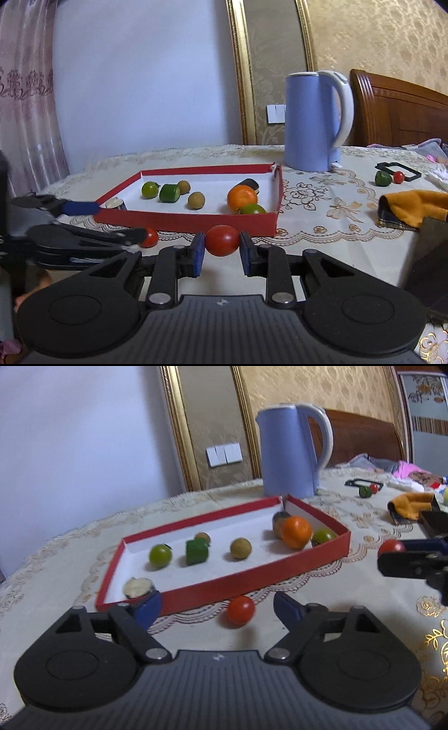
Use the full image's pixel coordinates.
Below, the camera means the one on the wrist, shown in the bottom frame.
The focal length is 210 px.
Input: Is the green cucumber chunk at pixel (x=196, y=552)'s width bigger than 0.79 inches?
Output: Yep.
Input: How much distance separates the camera from the blue kettle at pixel (x=291, y=449)? No need to be exact. Don't use digits.
Output: Seventeen inches.
Input: Depth to the red tomato at pixel (x=240, y=609), please. No need to be exact. Don't use digits.
Output: Seven inches.
